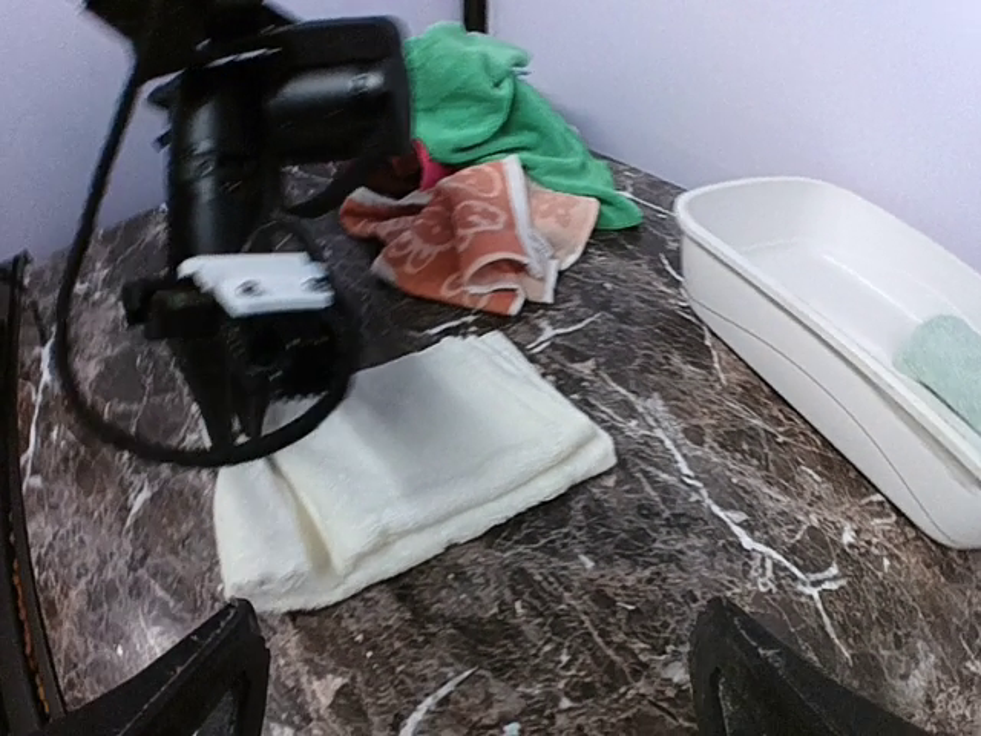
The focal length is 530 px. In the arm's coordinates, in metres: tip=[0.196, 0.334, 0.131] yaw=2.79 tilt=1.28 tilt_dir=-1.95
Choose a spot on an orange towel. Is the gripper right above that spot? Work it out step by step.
Orange towel: at (485, 241)
Spot straight below the gripper: (460, 730)
Error right in the picture: about 0.011 m
Error up in the picture: about 0.289 m
Picture right, in the arm's axes = (cos(yaw), sin(yaw)) = (cos(2.79), sin(2.79)) = (-0.939, 0.344)
Picture up, in the arm's axes = (-sin(yaw), cos(yaw)) = (-0.344, -0.939)
Move = error right * picture right + error up * picture up = 0.011 * (-0.939, 0.344) + 0.289 * (-0.344, -0.939) = (-0.110, -0.268) m
New position = tip + move = (0.196, 0.334) + (-0.110, -0.268) = (0.086, 0.066) m
Distance to move = sqrt((-0.110)^2 + (-0.268)^2) = 0.290 m
Lined up (within 0.02 m)? 0.290 >= 0.02, so no
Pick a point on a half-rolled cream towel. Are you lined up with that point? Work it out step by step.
Half-rolled cream towel: at (451, 437)
Spot straight below the gripper: (460, 730)
Error right in the picture: about -0.007 m
Error up in the picture: about 0.147 m
Picture right, in the arm's axes = (cos(yaw), sin(yaw)) = (cos(2.79), sin(2.79)) = (-0.939, 0.344)
Picture up, in the arm's axes = (-sin(yaw), cos(yaw)) = (-0.344, -0.939)
Move = error right * picture right + error up * picture up = -0.007 * (-0.939, 0.344) + 0.147 * (-0.344, -0.939) = (-0.044, -0.140) m
New position = tip + move = (0.196, 0.334) + (-0.044, -0.140) = (0.152, 0.194) m
Distance to move = sqrt((-0.044)^2 + (-0.140)^2) = 0.147 m
Lined up (within 0.02 m)? 0.147 >= 0.02, so no
